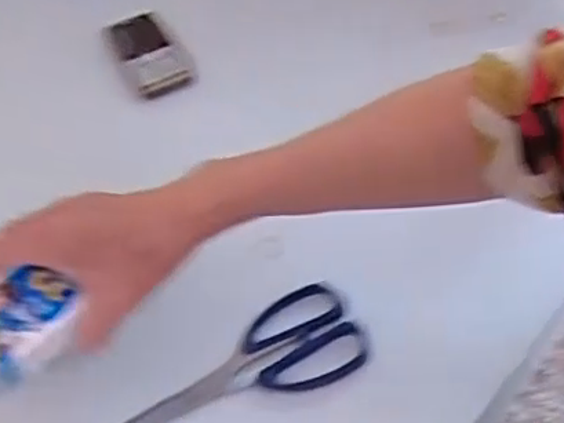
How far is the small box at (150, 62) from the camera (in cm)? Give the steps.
Opposite edges: (133, 15), (170, 93)
Actual size ~ 8.6 cm
Size in the image = sqrt((170 - 133)**2 + (93 - 15)**2) = 86 px
Focal length ~ 800 px
Distance = focal length * actual size / size in the image = 800 * 8.6 / 86 = 80.0 cm
